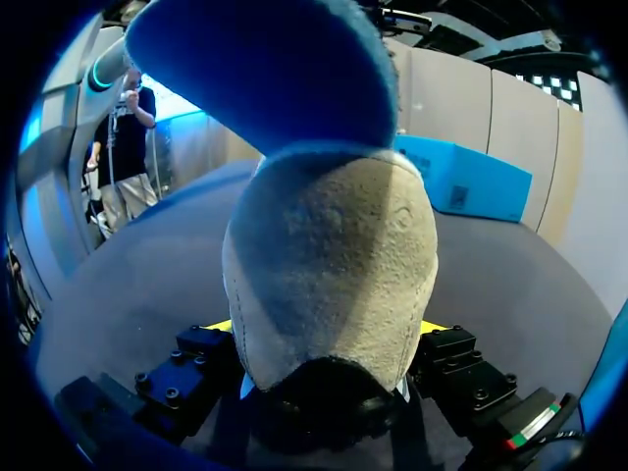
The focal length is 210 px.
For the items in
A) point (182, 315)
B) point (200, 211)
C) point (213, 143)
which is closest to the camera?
point (182, 315)

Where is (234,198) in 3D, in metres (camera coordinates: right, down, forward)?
(-0.189, -0.087, 0.382)

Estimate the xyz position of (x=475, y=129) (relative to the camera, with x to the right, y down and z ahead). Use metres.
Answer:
(1.348, -1.027, 1.315)

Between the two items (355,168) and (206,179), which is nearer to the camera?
(355,168)

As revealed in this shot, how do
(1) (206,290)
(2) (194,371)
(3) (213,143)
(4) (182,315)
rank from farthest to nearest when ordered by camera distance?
1. (3) (213,143)
2. (1) (206,290)
3. (4) (182,315)
4. (2) (194,371)

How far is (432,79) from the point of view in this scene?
1.24 metres

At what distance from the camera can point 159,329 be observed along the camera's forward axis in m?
0.12

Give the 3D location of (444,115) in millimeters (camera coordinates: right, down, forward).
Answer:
(1040, -1129, 1376)

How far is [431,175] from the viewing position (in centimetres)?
39.2

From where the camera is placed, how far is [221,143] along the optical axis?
1.68 m

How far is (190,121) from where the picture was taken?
4.989ft

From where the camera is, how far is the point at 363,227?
53mm

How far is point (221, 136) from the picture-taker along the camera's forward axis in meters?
1.64

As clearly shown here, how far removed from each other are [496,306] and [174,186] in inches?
111.77

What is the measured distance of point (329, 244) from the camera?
2.07 inches

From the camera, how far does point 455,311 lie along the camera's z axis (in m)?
0.15

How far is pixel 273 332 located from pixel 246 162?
876mm

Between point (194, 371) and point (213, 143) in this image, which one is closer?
point (194, 371)

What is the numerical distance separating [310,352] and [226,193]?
441 mm

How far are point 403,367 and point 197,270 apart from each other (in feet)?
0.68

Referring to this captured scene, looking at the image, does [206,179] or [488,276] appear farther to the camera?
[206,179]

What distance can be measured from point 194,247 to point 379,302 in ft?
0.81

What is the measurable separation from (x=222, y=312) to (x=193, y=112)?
2.17 meters
